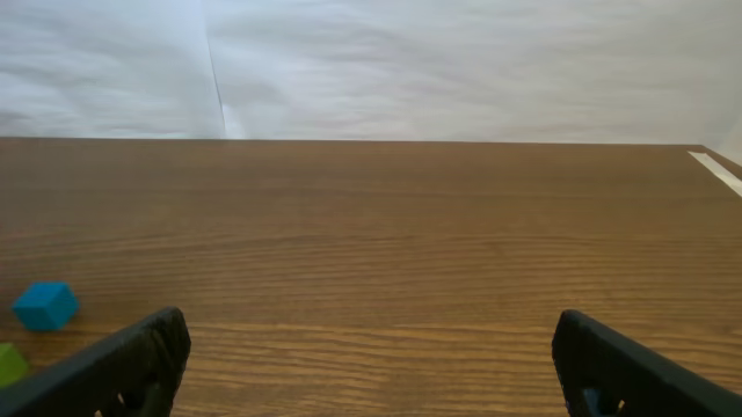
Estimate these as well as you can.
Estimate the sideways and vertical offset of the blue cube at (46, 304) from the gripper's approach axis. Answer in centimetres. left by 25.5 centimetres, down by 12.9 centimetres
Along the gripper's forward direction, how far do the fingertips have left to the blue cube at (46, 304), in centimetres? 14.7 centimetres
